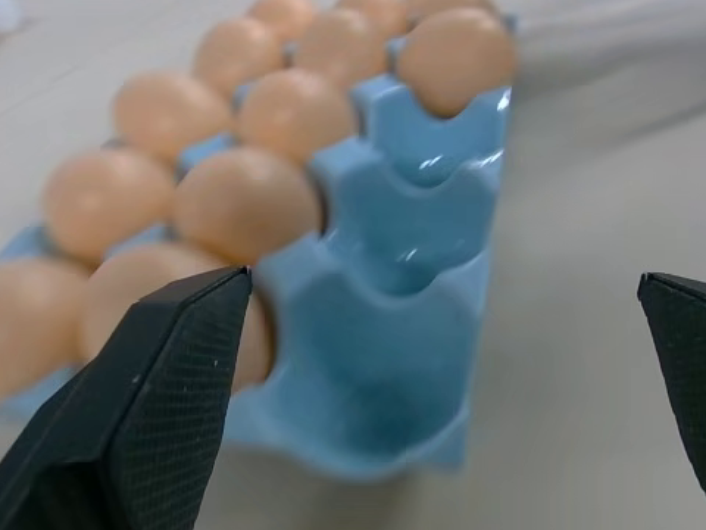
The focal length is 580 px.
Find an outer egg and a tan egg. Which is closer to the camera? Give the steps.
Outer egg: at (106, 195), depth ≈ 17.7 cm
Tan egg: at (5, 323), depth ≈ 14.2 cm
Compare the depths: 14.2 < 17.7
Closer to the camera: tan egg
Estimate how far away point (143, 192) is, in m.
0.182
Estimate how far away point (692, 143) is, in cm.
24.3
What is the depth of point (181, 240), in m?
0.171
